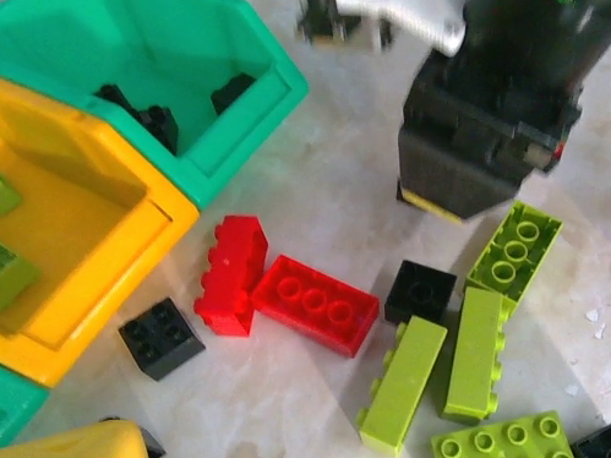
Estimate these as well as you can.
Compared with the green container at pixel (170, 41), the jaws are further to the right in the image.
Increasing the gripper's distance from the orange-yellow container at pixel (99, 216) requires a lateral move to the right.
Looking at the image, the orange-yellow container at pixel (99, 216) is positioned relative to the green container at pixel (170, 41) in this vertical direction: down.
